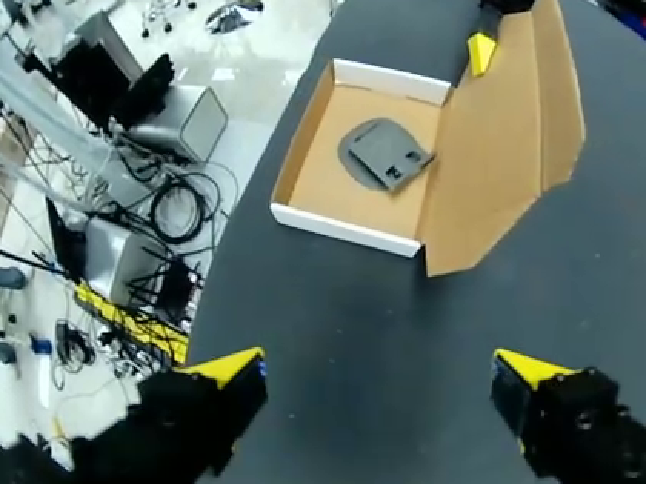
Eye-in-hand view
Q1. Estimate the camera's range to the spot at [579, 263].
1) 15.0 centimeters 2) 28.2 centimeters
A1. 2

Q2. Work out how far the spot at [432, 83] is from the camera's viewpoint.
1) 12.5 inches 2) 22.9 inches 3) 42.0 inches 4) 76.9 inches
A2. 1

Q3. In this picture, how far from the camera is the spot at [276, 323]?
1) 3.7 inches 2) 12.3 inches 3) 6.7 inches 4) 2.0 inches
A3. 2

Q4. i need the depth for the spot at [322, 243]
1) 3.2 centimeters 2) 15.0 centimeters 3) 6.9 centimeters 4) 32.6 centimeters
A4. 4

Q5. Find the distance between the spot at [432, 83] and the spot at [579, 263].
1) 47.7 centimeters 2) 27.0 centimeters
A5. 2

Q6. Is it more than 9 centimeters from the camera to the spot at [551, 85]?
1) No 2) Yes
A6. 2

